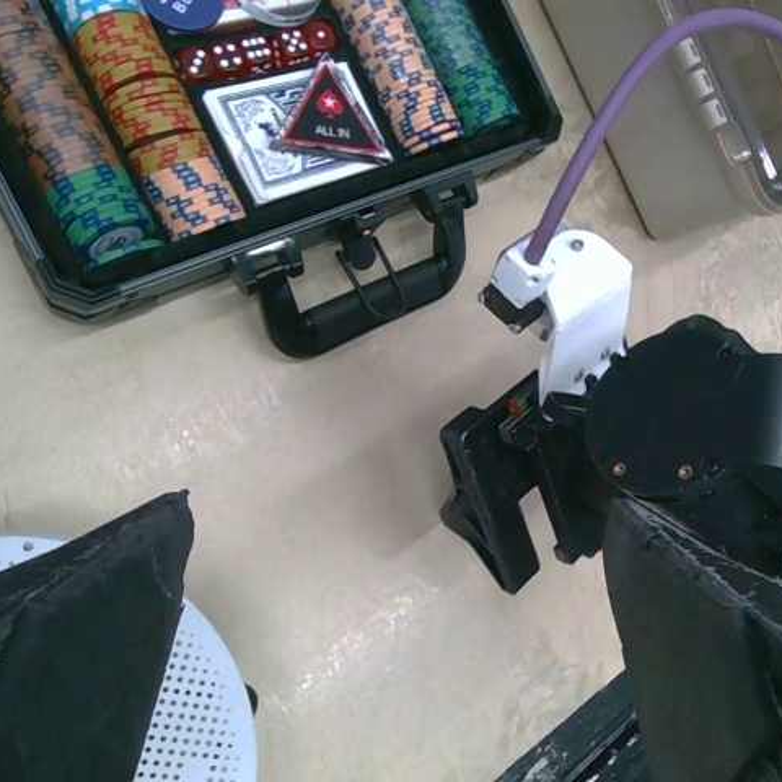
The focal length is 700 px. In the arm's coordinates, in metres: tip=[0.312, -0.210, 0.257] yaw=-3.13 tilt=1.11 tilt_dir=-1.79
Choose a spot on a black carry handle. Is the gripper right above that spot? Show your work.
Black carry handle: pixel (307, 333)
Spot straight below the gripper: (214, 533)
Error right in the image ≈ 0.037 m
Error up in the image ≈ 0.108 m
Image right, in the arm's axes = (cos(yaw), sin(yaw)) = (cos(-3.13), sin(-3.13)) = (-1.000, -0.012)
Image up, in the arm's axes = (-sin(yaw), cos(yaw)) = (0.012, -1.000)
Move = error right · image right + error up · image up = 0.037 · (-1.000, -0.012) + 0.108 · (0.012, -1.000) = (-0.036, -0.108) m
Goal = tip + move = (0.312, -0.210) + (-0.036, -0.108) = (0.276, -0.318) m
Length of the move = √((-0.036)² + (-0.108)²) = 0.114 m
Lined up (within 0.02 m)? 0.114 ≥ 0.02, so no
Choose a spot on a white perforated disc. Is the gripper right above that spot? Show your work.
White perforated disc: pixel (202, 740)
Spot straight below the gripper: (214, 533)
Error right in the image ≈ -0.009 m
Error up in the image ≈ -0.085 m
Image right, in the arm's axes = (cos(yaw), sin(yaw)) = (cos(-3.13), sin(-3.13)) = (-1.000, -0.012)
Image up, in the arm's axes = (-sin(yaw), cos(yaw)) = (0.012, -1.000)
Move = error right · image right + error up · image up = -0.009 · (-1.000, -0.012) + (-0.085) · (0.012, -1.000) = (0.008, 0.085) m
Goal = tip + move = (0.312, -0.210) + (0.008, 0.085) = (0.320, -0.125) m
Length of the move = √(0.008² + 0.085²) = 0.085 m
Lined up (within 0.02 m)? 0.085 ≥ 0.02, so no
